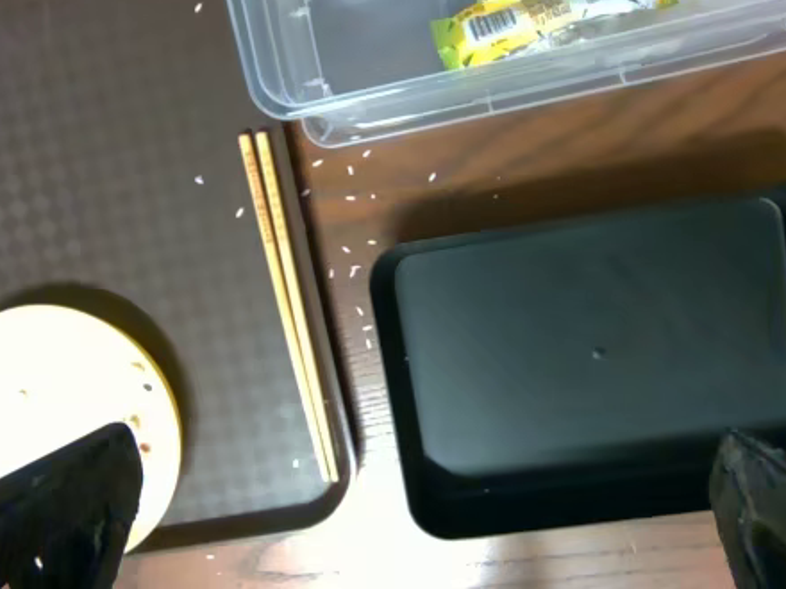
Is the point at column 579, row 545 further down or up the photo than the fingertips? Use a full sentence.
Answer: The point at column 579, row 545 is further down in the photo.
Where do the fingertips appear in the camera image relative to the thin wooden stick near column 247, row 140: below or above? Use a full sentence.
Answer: In the camera image, the fingertips are below the thin wooden stick near column 247, row 140.
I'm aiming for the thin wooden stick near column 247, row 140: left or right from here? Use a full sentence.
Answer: The lateral correction needed for the thin wooden stick near column 247, row 140 is to the left.
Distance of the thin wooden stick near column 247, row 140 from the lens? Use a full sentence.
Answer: The depth of the thin wooden stick near column 247, row 140 is 0.380 metres.
